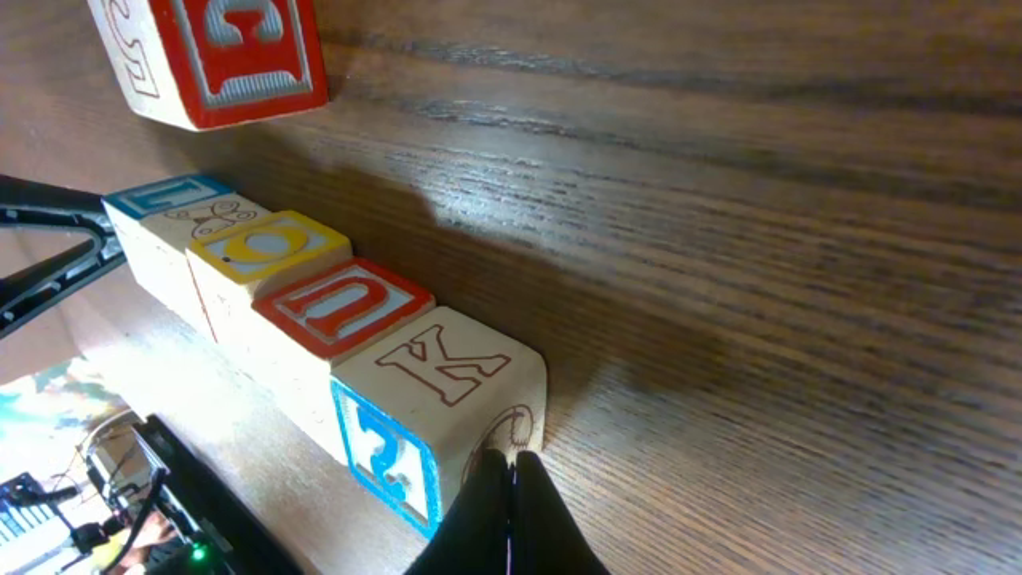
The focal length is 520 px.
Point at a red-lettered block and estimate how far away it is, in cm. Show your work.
Location: (214, 58)
Edge pixels: (114, 65), (321, 65)
Size in the image = 321 - 114 = 207 px
Real size ≈ 4.0 cm
Distance from the camera = focal length * real size / size in the image = 520 * 4.0 / 207 = 10.0 cm
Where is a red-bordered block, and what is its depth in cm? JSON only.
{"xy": [345, 305], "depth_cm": 11.1}
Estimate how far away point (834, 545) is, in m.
0.08
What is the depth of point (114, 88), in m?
0.20
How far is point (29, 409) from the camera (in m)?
1.90
